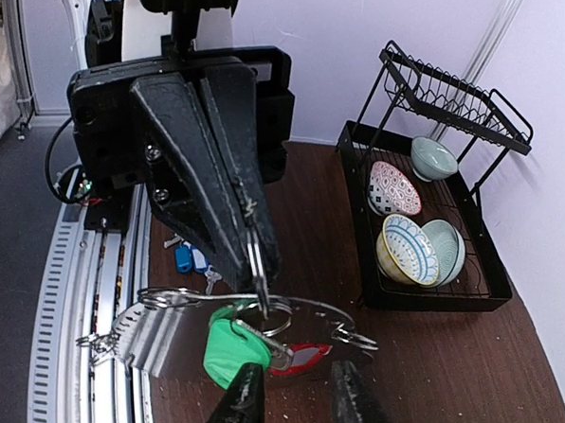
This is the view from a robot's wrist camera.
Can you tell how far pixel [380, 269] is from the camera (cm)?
47.3

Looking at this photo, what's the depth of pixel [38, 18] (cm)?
40.0

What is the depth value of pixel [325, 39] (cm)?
57.7

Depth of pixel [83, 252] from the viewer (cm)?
39.6

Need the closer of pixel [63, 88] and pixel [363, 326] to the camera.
pixel [363, 326]

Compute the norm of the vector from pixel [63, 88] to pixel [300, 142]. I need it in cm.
52.5

